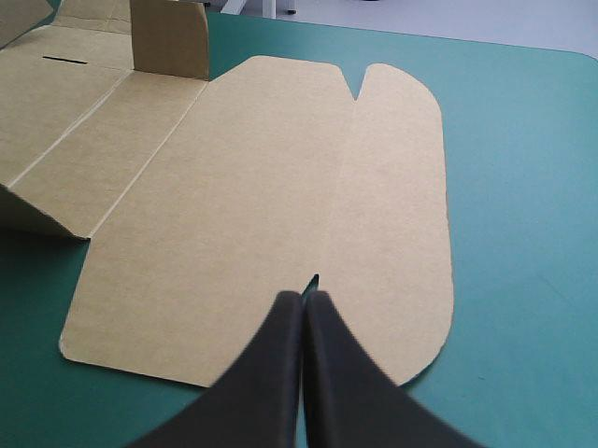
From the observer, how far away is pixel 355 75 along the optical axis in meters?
0.596

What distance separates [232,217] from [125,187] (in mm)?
99

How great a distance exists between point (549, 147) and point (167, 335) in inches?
16.88

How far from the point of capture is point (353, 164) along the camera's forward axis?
45.4 centimetres

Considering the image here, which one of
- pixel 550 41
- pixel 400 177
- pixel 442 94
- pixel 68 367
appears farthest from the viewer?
pixel 550 41

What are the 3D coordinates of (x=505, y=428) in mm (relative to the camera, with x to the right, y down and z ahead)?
(121, 132, 271)

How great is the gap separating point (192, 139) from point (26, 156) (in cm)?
14.8

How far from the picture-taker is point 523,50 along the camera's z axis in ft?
2.246

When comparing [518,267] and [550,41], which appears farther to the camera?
[550,41]

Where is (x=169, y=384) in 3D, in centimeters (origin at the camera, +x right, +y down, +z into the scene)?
(-7.7, 10.9, 27.7)

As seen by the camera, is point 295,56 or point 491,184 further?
point 295,56

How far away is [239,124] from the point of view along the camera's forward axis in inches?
19.38

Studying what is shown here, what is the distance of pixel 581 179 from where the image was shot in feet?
1.505

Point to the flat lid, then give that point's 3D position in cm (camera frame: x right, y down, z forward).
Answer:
(281, 187), at (-1.5, -1.4, 42.2)

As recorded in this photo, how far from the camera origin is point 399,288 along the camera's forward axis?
1.120 ft

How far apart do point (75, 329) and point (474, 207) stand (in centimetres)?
33.3

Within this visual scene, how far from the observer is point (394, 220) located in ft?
1.307

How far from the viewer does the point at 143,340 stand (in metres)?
0.296
